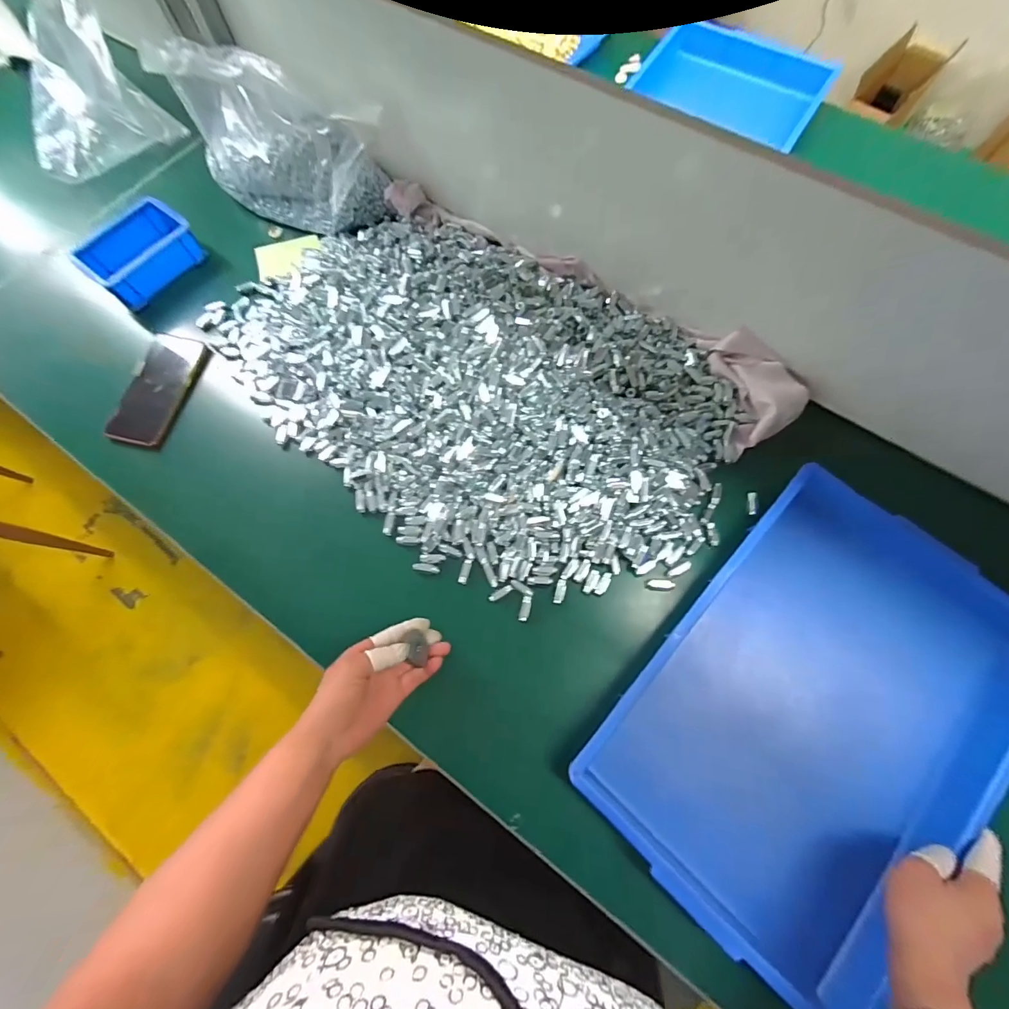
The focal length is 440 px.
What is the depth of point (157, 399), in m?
0.590
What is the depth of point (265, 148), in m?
0.567
